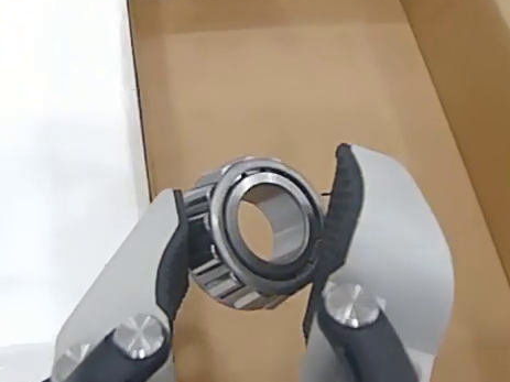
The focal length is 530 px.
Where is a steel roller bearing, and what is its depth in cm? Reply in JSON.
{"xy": [242, 280], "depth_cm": 11.8}
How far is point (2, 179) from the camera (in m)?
0.307
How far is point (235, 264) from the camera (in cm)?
11.8
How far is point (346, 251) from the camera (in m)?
0.097
